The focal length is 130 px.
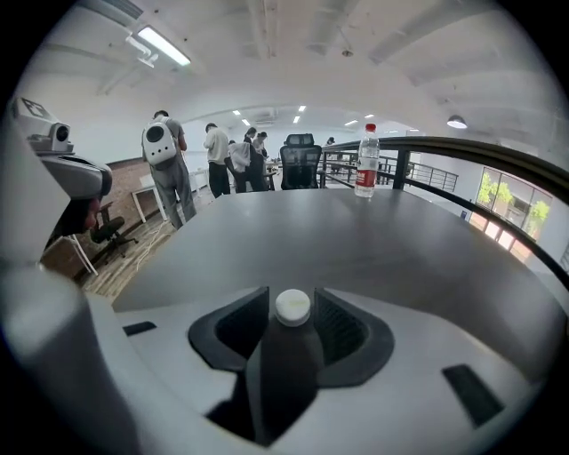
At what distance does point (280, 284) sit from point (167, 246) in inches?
8.78

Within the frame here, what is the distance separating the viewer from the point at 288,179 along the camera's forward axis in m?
1.695

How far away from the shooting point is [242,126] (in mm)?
5395

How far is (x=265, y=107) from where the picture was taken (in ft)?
8.580

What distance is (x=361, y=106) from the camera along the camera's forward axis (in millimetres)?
2664

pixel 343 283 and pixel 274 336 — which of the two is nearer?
pixel 274 336

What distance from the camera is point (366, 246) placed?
0.191 metres

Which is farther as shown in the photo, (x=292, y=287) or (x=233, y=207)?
(x=233, y=207)

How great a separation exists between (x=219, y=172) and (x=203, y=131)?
3358 millimetres

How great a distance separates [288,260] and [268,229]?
3.50 inches

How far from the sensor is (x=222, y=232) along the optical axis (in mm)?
236

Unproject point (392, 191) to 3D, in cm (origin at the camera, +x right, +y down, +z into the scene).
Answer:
(44.1, -13.6, 48.7)

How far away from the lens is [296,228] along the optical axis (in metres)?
0.244

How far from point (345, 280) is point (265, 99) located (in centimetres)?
380.2

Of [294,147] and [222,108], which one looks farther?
[222,108]

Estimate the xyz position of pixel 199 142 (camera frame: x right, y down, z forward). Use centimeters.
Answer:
(-328.0, -292.6, 389.6)

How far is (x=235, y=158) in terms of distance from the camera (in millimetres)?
1426

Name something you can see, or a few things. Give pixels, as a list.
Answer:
- strip light [162, 44]
- dark railing [461, 148]
